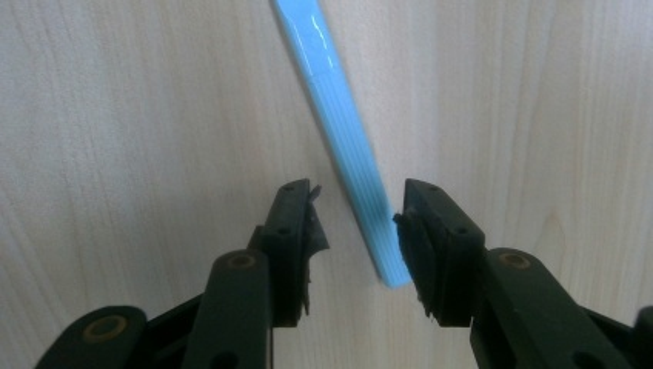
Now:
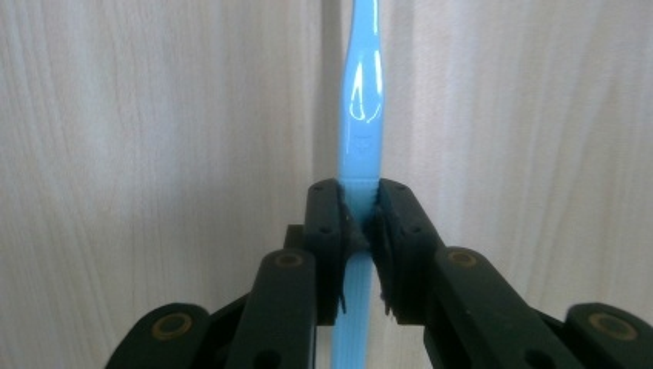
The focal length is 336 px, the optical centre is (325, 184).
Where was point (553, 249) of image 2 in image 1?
[517, 165]
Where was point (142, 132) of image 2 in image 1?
[51, 59]
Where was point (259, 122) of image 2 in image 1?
[198, 39]
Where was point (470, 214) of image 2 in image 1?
[436, 133]
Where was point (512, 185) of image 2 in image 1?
[474, 99]
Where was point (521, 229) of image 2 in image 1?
[486, 146]
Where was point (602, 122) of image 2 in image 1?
[555, 26]
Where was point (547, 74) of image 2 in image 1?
out of view
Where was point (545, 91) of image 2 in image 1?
out of view
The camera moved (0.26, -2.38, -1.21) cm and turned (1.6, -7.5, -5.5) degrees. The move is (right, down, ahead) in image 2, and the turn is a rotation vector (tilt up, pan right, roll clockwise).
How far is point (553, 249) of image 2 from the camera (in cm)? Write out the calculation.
Match in image 1: (517, 165)
Lens distortion: small
Corrected for the turn = (517, 165) rotated by (-1.6, 7.5, 5.5) degrees = (581, 195)
Parallax in y = 195 - 249 = -54 px
Pixels from centre = 195 - 184 = 11 px
Depth = (focal length * move down - pixels from centre * move ahead) / parallax = (336 * (-2.38) - 11 * (-1.21)) / (-54) = (-799.68 - (-13.31)) / (-54) = -786.37 / (-54) = 14.6 cm
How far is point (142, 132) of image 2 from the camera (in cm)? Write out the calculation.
Match in image 1: (51, 59)
Lens distortion: small
Corrected for the turn = (51, 59) rotated by (-1.6, 7.5, 5.5) degrees = (131, 59)
Parallax in y = 59 - 132 = -73 px
Pixels from centre = 59 - 184 = -125 px
Depth = (focal length * move down - pixels from centre * move ahead) / parallax = (336 * (-2.38) - (-125) * (-1.21)) / (-73) = (-799.68 - 151.25) / (-73) = -950.93 / (-73) = 13.0 cm
